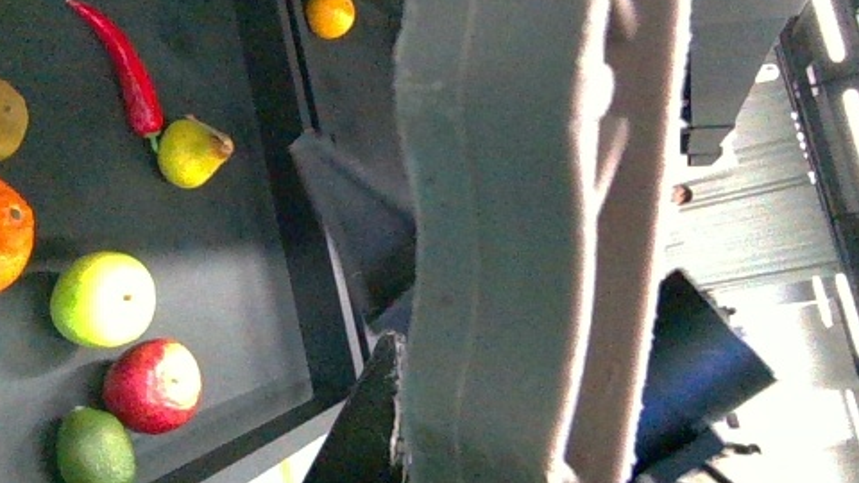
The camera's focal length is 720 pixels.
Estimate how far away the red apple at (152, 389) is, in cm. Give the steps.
Physical size ≈ 7.5 cm
Edges: (122, 420), (189, 353)
Apparent size = √((189 − 122)² + (420 − 353)²) = 95 px
Distance from the camera = focal length × physical size ÷ apparent size = 720 × 7.5 ÷ 95 = 56.8 cm
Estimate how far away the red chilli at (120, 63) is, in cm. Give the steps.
Physical size ≈ 13.8 cm
Edges: (90, 6), (157, 134)
Apparent size = √((157 − 90)² + (134 − 6)²) = 144 px
Distance from the camera = focal length × physical size ÷ apparent size = 720 × 13.8 ÷ 144 = 69.0 cm
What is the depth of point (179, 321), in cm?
70.8
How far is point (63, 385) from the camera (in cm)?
57.1
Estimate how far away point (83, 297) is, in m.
0.554
